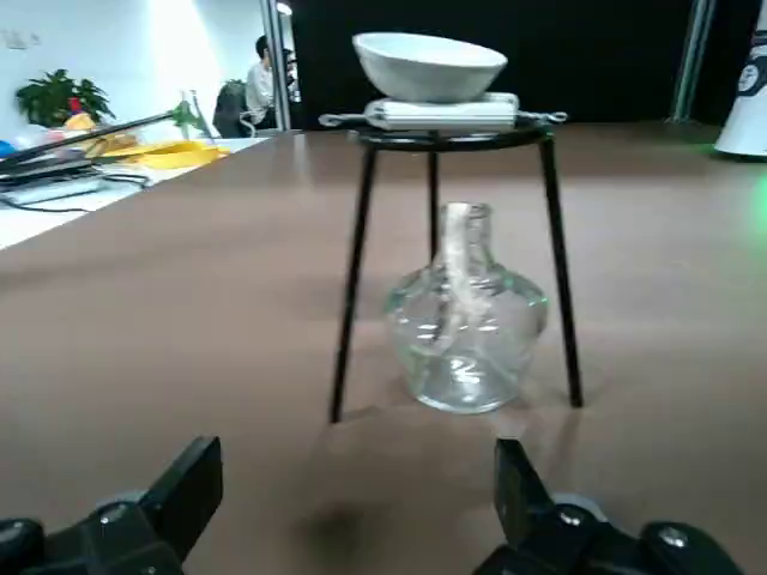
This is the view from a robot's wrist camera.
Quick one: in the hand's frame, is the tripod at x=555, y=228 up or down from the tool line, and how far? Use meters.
The gripper should go 0.073 meters up.
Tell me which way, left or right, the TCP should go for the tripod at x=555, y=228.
Easy: right.
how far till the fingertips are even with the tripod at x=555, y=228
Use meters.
Still 0.054 meters.
